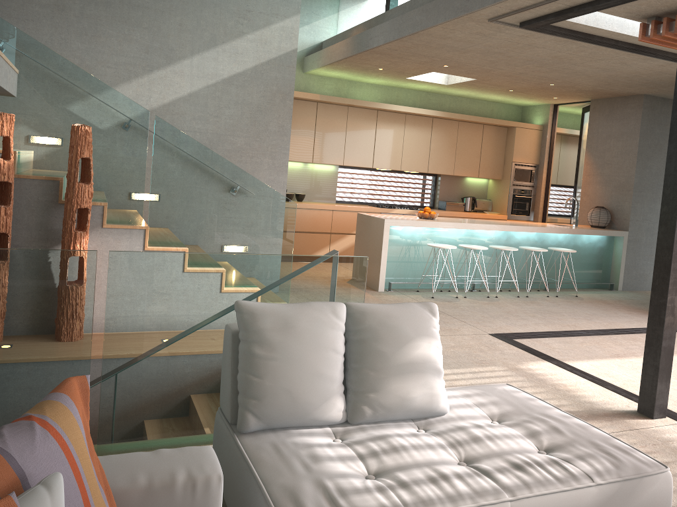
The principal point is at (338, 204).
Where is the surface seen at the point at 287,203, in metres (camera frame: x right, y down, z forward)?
(-0.46, -0.01, 5.23)

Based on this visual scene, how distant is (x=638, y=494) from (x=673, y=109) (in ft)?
8.38

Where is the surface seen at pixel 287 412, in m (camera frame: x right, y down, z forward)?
(-0.20, 0.81, 2.28)

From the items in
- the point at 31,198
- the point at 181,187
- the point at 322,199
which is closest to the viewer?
the point at 31,198

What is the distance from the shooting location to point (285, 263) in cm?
303

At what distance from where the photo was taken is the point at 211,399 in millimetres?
2934

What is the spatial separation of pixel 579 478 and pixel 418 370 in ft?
2.36

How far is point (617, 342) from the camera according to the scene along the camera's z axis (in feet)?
18.9

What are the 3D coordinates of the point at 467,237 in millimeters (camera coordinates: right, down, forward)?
(1732, 449, 7829)

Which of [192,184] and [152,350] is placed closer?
[152,350]

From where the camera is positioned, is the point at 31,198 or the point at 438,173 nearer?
the point at 31,198

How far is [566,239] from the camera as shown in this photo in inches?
335

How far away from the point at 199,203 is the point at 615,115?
701cm

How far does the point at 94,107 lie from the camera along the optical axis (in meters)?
4.55

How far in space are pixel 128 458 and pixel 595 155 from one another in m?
9.21

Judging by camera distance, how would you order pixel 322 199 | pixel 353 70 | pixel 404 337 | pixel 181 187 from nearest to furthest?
pixel 404 337, pixel 181 187, pixel 353 70, pixel 322 199

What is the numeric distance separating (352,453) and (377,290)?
5067mm

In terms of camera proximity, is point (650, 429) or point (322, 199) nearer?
point (650, 429)

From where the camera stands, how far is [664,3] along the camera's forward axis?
4.56 meters

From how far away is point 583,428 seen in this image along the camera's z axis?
2.53 metres

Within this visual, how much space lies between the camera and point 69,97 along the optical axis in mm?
4479

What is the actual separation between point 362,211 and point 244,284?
20.9ft

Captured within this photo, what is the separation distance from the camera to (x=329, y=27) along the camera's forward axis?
31.0 feet
